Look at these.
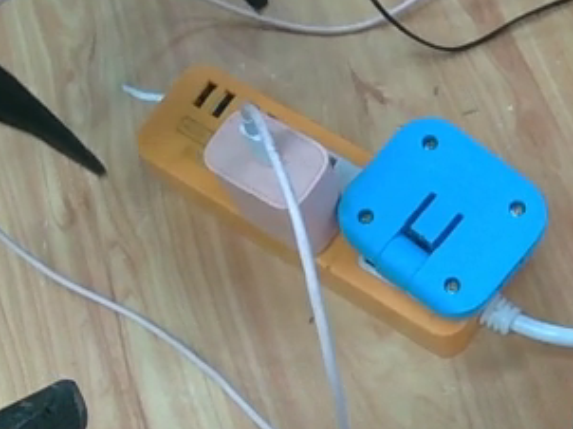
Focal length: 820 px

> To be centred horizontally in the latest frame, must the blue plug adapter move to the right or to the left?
left
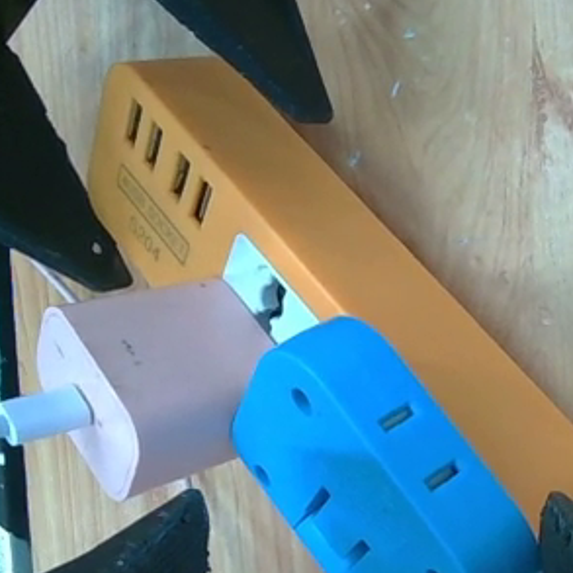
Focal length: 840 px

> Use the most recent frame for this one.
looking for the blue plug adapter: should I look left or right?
right
